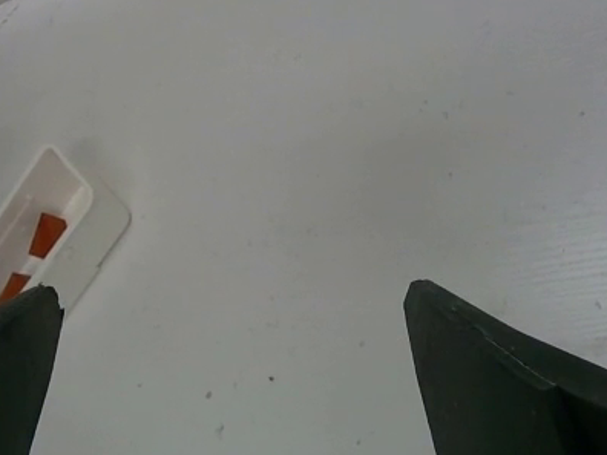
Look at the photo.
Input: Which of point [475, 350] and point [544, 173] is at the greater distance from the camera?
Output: point [544, 173]
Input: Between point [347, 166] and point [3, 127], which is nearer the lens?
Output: point [347, 166]
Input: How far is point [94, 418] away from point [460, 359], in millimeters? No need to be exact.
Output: 465
